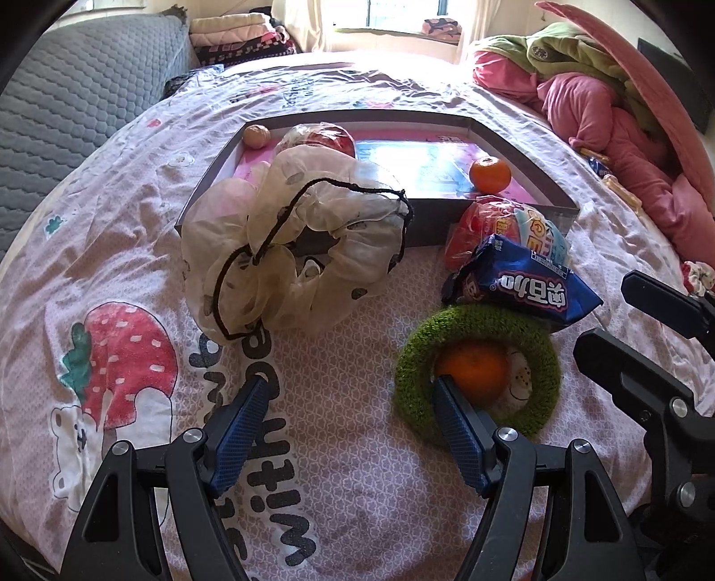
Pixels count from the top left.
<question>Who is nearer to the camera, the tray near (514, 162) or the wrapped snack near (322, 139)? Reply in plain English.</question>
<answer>Going with the wrapped snack.</answer>
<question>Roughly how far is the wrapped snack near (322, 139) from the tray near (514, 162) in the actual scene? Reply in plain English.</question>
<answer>Somewhere around 21.0cm.</answer>
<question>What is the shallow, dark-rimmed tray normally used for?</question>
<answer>It is normally used for holding or carrying things.</answer>
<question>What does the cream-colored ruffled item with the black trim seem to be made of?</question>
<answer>It seems to be made of thin, sheer fabric.</answer>
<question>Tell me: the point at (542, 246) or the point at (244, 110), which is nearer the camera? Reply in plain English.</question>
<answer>Pretty sure it's the point at (542, 246).</answer>
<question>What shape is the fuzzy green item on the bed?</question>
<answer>It is shaped like a ring.</answer>
